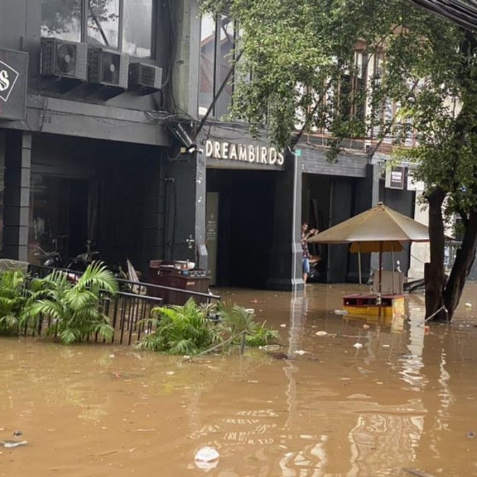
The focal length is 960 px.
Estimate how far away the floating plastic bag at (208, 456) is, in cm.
759.8
